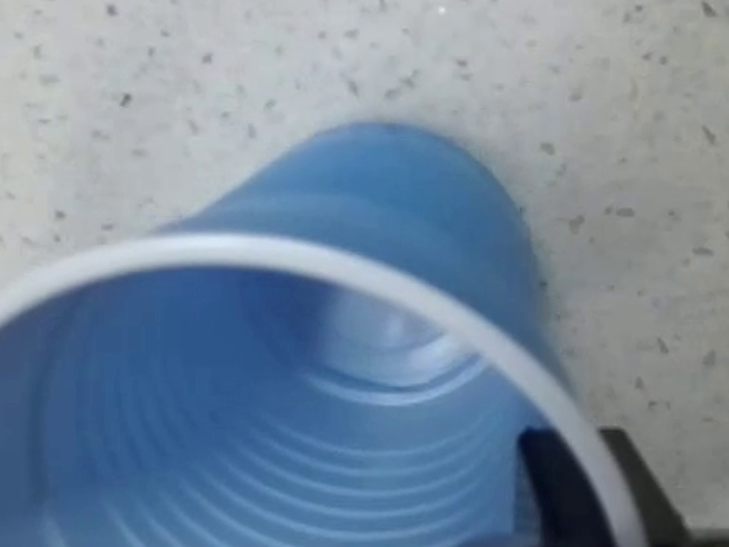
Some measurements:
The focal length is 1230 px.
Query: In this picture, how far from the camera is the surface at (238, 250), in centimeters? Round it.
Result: 13 centimeters
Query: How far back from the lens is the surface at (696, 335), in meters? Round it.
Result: 0.25 meters
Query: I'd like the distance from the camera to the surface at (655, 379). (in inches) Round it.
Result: 10 inches
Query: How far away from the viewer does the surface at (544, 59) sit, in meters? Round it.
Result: 0.23 meters
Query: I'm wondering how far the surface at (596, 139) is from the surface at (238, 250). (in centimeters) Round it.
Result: 12 centimeters
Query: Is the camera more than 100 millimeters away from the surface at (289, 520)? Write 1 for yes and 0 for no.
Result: 1
